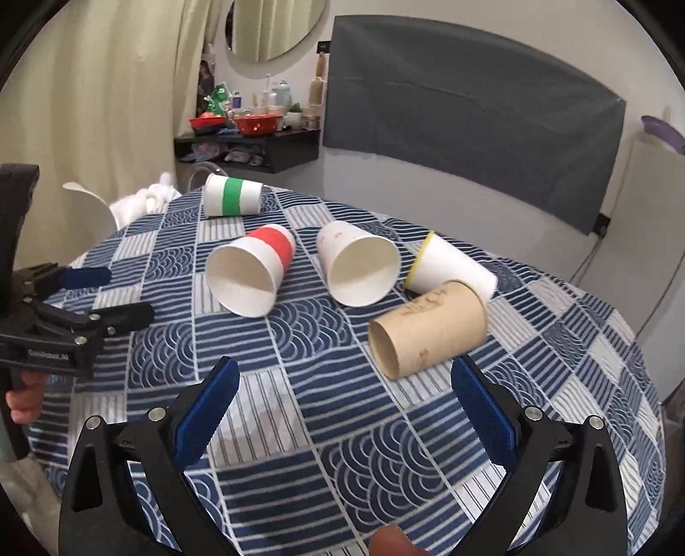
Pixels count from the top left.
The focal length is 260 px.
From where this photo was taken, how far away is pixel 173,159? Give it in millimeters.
The camera is 924 millimeters from pixel 173,159.
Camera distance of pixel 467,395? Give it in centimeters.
9.1 centimeters, roughly.
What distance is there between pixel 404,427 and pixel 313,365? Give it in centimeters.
About 9.0 centimeters apart.
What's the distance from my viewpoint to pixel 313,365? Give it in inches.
The depth is 8.3 inches.
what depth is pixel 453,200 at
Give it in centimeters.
Estimated at 88.9 centimeters.
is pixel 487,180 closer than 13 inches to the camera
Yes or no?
No
